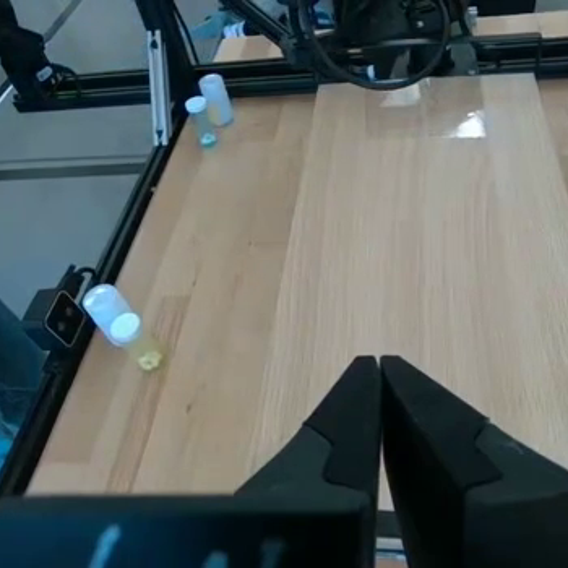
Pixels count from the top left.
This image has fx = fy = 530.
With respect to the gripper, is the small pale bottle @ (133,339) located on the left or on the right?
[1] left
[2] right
[1] left
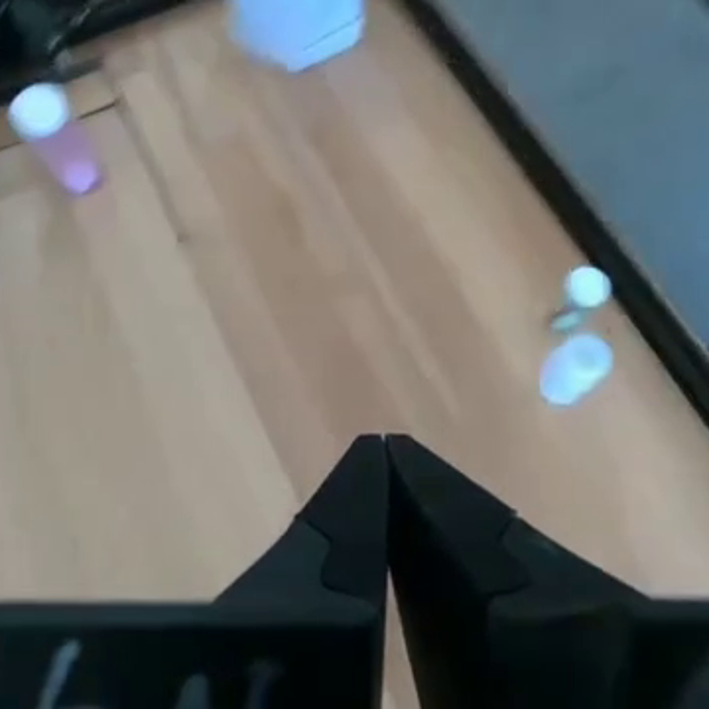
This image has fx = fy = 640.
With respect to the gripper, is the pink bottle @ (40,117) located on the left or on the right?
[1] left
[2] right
[1] left
